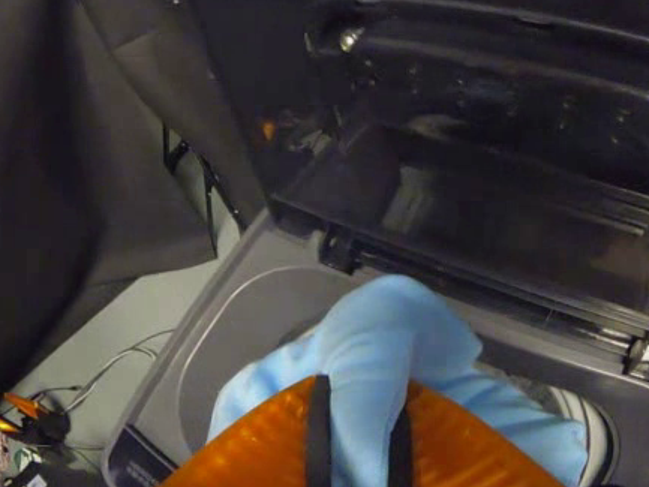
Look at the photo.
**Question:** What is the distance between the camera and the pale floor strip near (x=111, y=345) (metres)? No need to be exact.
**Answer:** Roughly 1.10 m.

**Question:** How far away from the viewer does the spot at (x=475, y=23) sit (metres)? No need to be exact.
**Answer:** Roughly 0.15 m.

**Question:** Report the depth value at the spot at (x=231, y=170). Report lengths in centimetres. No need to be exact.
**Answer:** Roughly 106 cm.

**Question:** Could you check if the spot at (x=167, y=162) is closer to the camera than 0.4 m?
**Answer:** No.

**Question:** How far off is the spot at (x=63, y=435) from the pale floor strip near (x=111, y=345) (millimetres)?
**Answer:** Roughly 302 mm.

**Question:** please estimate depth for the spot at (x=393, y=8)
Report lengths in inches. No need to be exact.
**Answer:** Roughly 6 in.

